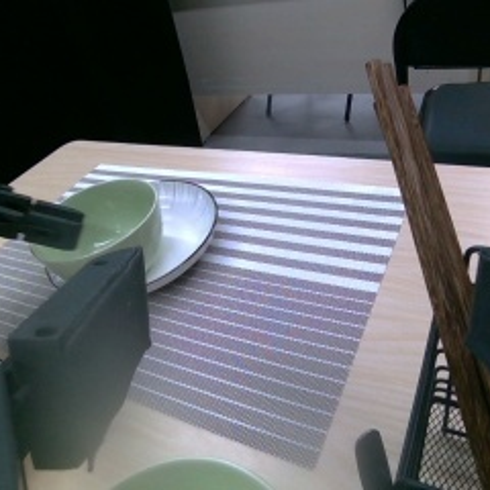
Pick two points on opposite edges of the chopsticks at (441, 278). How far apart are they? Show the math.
Real size ~ 1.7 cm
Edge pixels: (426, 283), (467, 270)
Size in the image = sqrt((467 - 426)**2 + (283 - 270)**2) = 43 px
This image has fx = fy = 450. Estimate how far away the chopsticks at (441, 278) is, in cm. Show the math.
Distance from the camera = focal length * real size / size in the image = 450 * 1.7 / 43 = 17.8 cm
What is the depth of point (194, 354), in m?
0.36
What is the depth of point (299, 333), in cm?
35.4
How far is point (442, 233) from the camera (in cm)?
18.0
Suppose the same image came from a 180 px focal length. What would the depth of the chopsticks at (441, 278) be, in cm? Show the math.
Distance from the camera = focal length * real size / size in the image = 180 * 1.7 / 43 = 7.1 cm
